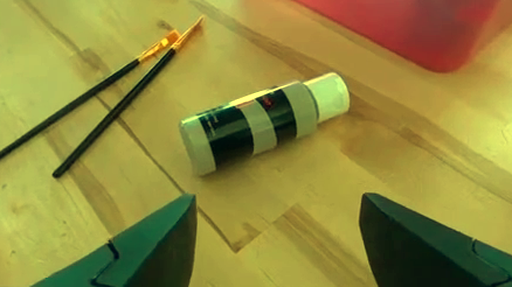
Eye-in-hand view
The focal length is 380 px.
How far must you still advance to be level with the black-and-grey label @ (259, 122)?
approx. 10.8 cm
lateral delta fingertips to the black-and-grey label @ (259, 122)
0.6 cm left
